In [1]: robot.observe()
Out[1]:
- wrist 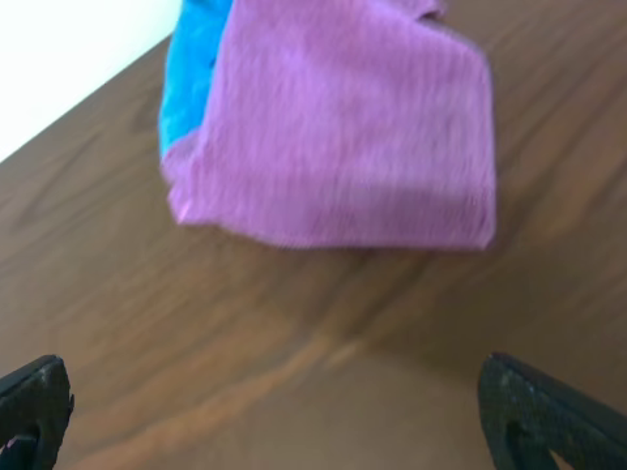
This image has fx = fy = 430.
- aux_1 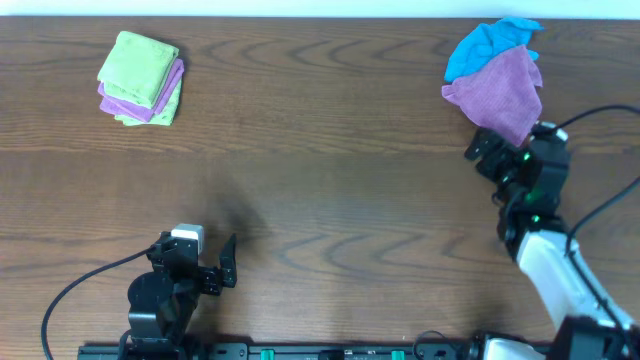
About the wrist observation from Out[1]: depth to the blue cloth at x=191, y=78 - 298 mm
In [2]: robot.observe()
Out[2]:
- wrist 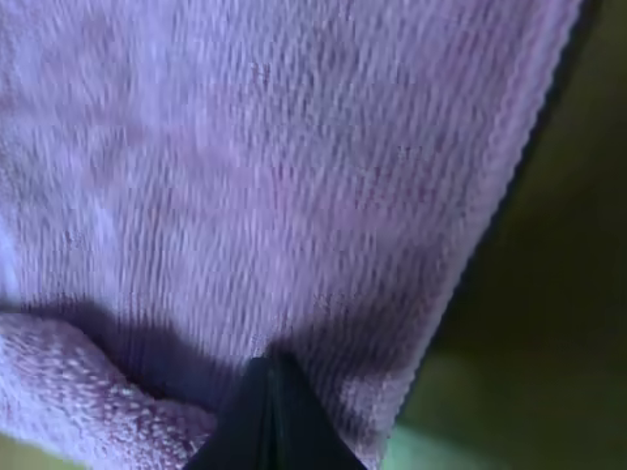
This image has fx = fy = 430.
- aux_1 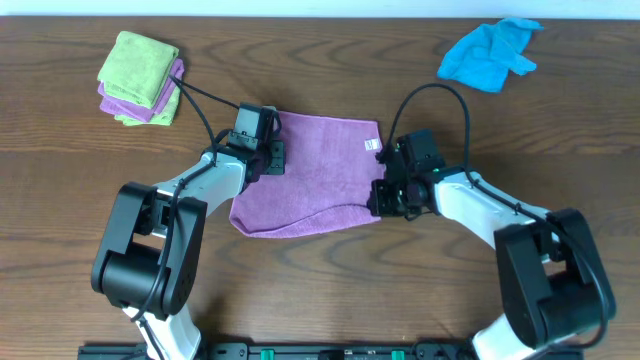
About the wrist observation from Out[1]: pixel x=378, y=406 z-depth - 198 mm
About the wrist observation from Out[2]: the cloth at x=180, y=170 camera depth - 93 mm
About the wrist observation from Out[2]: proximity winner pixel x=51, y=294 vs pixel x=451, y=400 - pixel x=451, y=400
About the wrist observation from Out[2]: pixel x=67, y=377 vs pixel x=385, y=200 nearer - pixel x=385, y=200
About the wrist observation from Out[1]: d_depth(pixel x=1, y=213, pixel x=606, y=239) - 166 mm
